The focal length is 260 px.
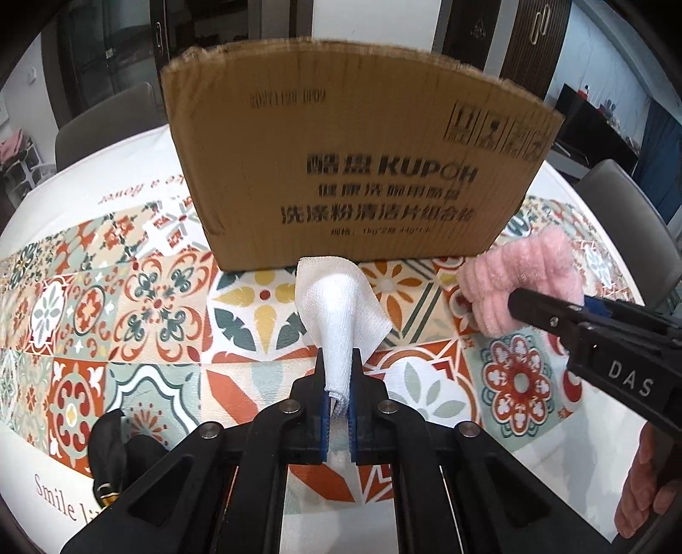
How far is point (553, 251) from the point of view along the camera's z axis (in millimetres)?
105

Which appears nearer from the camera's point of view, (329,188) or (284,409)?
(284,409)

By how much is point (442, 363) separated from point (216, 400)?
151 mm

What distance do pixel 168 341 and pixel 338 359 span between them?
137 mm

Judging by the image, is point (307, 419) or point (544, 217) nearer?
point (307, 419)

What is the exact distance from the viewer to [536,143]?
0.362ft

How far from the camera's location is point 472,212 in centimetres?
16.3

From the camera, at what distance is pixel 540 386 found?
0.154 metres

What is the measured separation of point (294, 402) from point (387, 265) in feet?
0.488

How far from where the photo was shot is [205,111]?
0.274 feet

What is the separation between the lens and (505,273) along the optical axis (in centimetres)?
13.6

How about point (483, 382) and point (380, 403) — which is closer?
point (380, 403)

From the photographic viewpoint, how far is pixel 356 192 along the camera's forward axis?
141mm

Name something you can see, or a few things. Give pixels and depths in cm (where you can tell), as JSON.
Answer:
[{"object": "cardboard box", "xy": [341, 171], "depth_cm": 12.7}, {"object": "white cloth", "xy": [337, 307]}]

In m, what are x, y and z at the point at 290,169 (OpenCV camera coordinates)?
(-0.024, -0.061, 0.121)

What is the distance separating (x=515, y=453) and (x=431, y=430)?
0.447 feet

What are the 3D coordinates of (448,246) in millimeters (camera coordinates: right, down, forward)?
(90, -35, 197)

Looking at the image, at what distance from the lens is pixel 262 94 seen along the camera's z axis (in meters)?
0.084
